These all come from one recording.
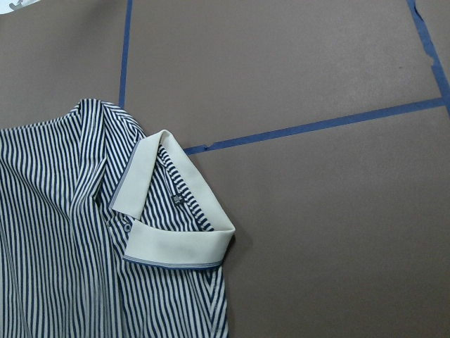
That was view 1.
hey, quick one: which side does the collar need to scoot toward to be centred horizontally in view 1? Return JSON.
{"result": "right"}
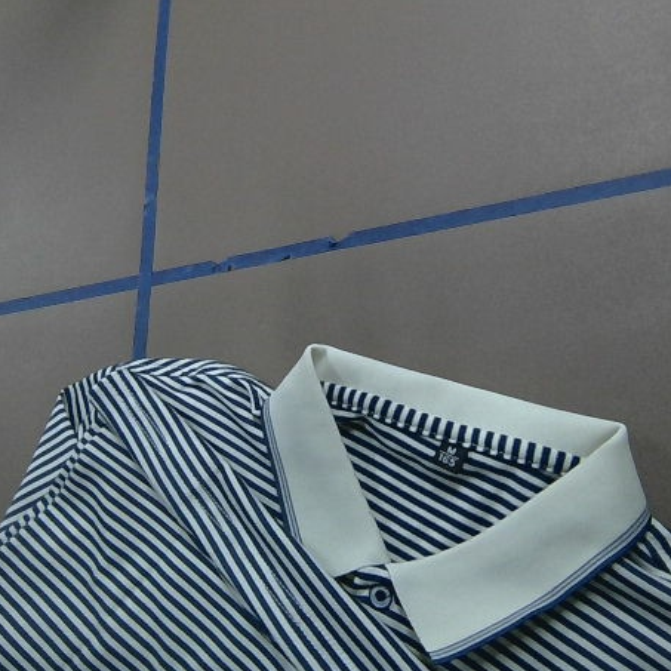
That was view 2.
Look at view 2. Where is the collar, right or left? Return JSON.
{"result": "right"}
